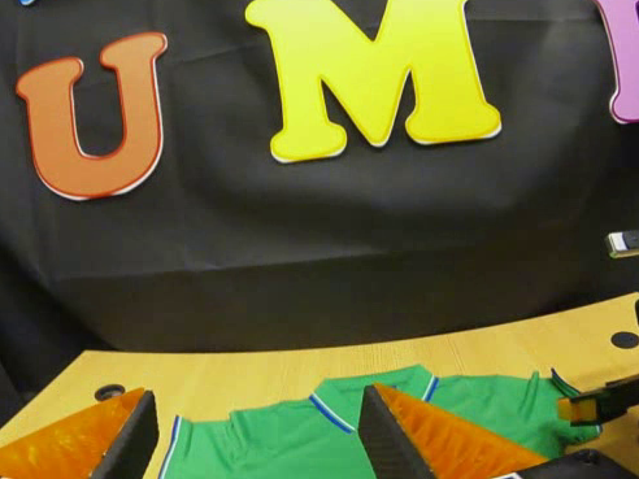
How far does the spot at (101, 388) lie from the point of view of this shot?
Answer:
about 55 cm
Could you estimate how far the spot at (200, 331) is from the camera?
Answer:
about 66 cm
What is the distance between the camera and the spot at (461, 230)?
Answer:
about 60 cm
